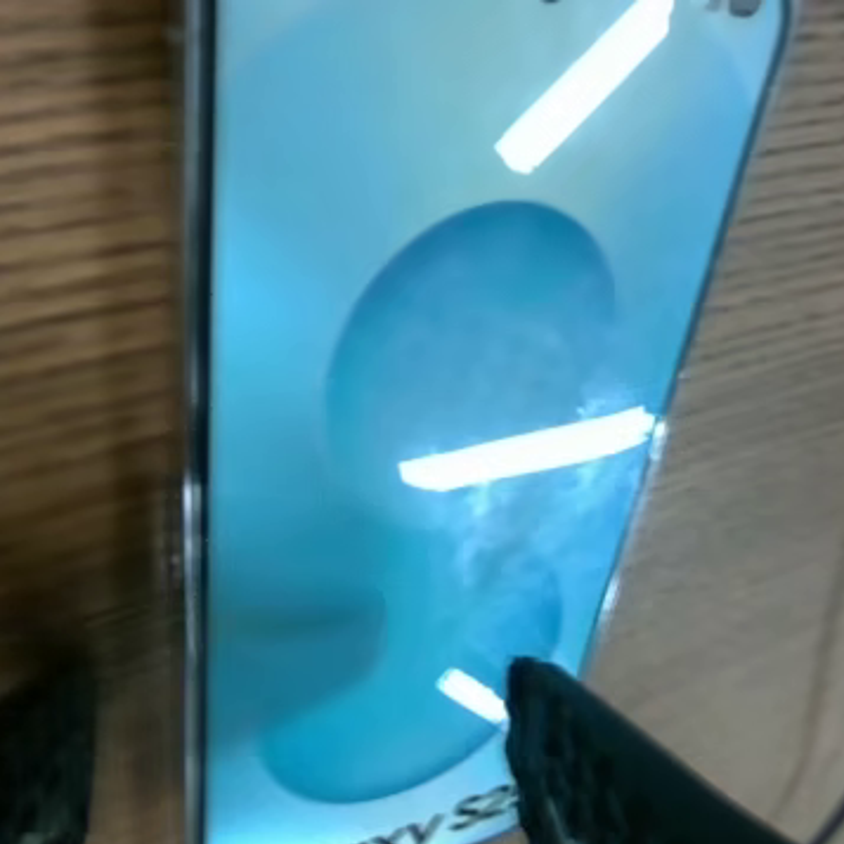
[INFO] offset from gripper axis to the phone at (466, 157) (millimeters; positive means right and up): (16, 63)
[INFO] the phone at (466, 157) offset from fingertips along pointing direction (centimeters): 1
